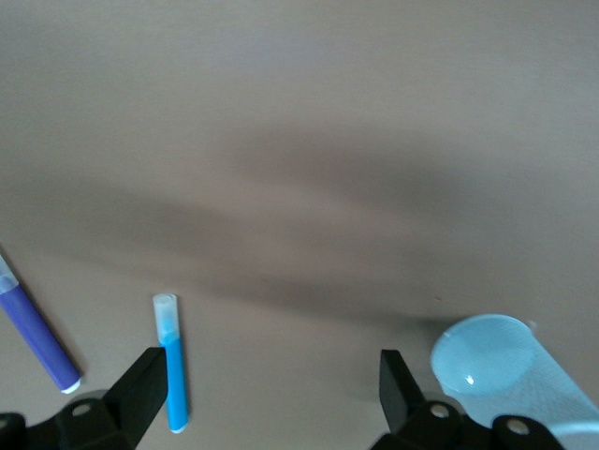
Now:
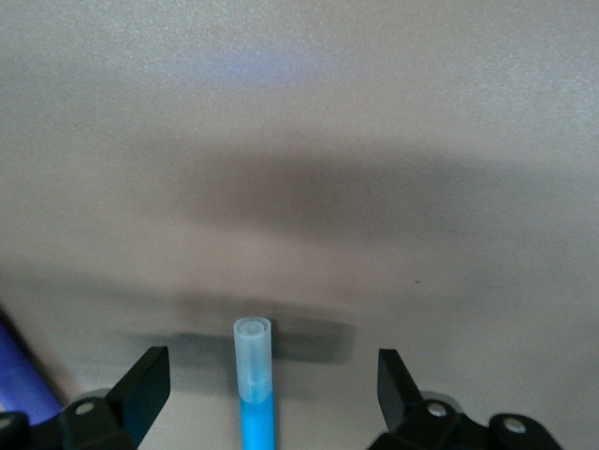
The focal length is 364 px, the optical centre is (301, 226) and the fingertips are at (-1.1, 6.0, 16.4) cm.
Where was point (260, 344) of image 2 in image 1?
[169, 309]
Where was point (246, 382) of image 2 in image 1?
[161, 330]
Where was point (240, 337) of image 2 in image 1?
[156, 305]
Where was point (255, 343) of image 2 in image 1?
[166, 308]
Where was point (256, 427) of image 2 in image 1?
[169, 359]
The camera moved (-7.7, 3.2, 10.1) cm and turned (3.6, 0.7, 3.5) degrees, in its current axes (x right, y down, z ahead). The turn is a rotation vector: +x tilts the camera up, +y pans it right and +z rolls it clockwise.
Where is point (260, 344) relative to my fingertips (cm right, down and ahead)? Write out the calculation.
In image 1: (169, 309)
Lens distortion: small
Without the rotation = (169, 309) rotated by (-3.6, -0.7, -3.5) degrees = (168, 342)
Shift in x = 168 − 260 = -92 px
Pixels from centre = 168 − 301 = -133 px
Depth = (focal length × move right − pixels from centre × move ahead) ÷ shift = (364 × (-7.7) − (-133) × 10.1) ÷ (-92) = (-2802.8 − (-1343.3)) ÷ (-92) = -1459.5 ÷ (-92) = 15.9 cm
Right of the camera = (x − centre x) × depth ÷ focal length = (260 − 301) × 15.9 ÷ 364 = -1.8 cm
Down from the camera = (y − centre y) × depth ÷ focal length = (344 − 226) × 15.9 ÷ 364 = 5.2 cm
Offset = (right, down, depth) − fingertips = (-1.8, 5.2, 15.9) − (-1.1, 6.0, 16.4) = (-0.7, -0.8, -0.5) cm
Would closing now pinch that exact spot? yes
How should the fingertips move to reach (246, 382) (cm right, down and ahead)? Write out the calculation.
In image 1: (161, 330)
Lens distortion: small
Without the rotation = (161, 330) rotated by (-3.6, -0.7, -3.5) degrees = (160, 365)
Shift in x = 160 − 246 = -86 px
Pixels from centre = 160 − 301 = -141 px
Depth = (focal length × move right − pixels from centre × move ahead) ÷ shift = (364 × (-7.7) − (-141) × 10.1) ÷ (-86) = (-2802.8 − (-1424.1)) ÷ (-86) = -1378.7 ÷ (-86) = 16.0 cm
Right of the camera = (x − centre x) × depth ÷ focal length = (246 − 301) × 16.0 ÷ 364 = -2.4 cm
Down from the camera = (y − centre y) × depth ÷ focal length = (382 − 226) × 16.0 ÷ 364 = 6.9 cm
Offset = (right, down, depth) − fingertips = (-2.4, 6.9, 16.0) − (-1.1, 6.0, 16.4) = (-1.3, 0.9, -0.4) cm
Would closing now pinch that exact spot? yes
